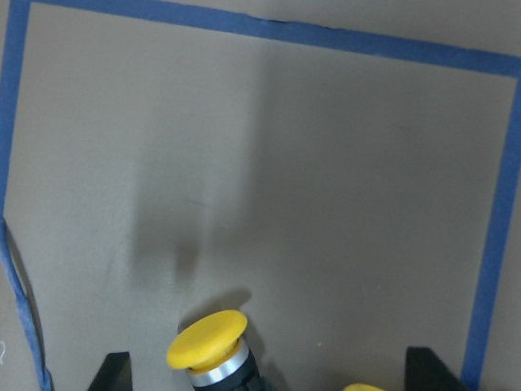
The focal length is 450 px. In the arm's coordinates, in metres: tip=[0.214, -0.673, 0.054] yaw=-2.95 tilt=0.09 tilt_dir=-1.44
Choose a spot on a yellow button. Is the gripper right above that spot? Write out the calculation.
Yellow button: pixel (209, 342)
Going straight down, the gripper lands at: (256, 315)
Error right in the picture ≈ -0.021 m
Error up in the picture ≈ -0.001 m
Picture right, in the arm's axes = (cos(yaw), sin(yaw)) = (cos(-2.95), sin(-2.95)) = (-0.982, -0.190)
Picture up, in the arm's axes = (-sin(yaw), cos(yaw)) = (0.190, -0.982)
Move = error right × picture right + error up × picture up = -0.021 × (-0.982, -0.190) + (-0.001) × (0.190, -0.982) = (0.020, 0.005) m
Target = tip + move = (0.214, -0.673) + (0.020, 0.005) = (0.234, -0.668) m
Length of the move = √(0.020² + 0.005²) = 0.021 m
Lined up (within 0.02 m)? 0.021 ≥ 0.02, so no
